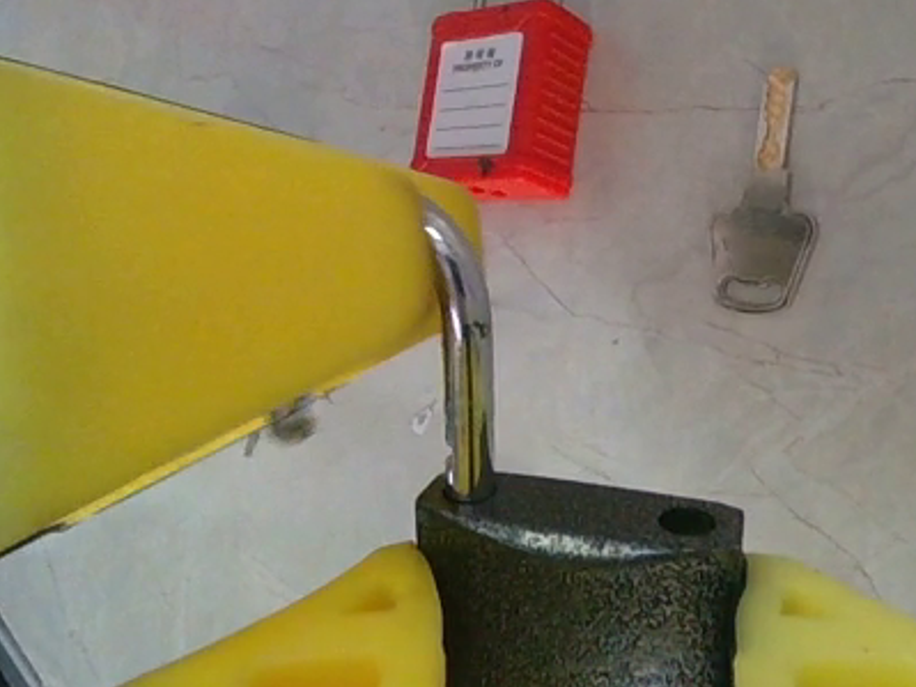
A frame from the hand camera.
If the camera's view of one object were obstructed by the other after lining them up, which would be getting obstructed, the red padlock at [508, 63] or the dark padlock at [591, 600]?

the red padlock

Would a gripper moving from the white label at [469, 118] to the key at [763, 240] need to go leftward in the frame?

no

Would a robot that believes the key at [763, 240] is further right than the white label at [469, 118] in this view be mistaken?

no

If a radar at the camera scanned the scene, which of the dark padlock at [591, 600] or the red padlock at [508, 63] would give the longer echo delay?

the red padlock

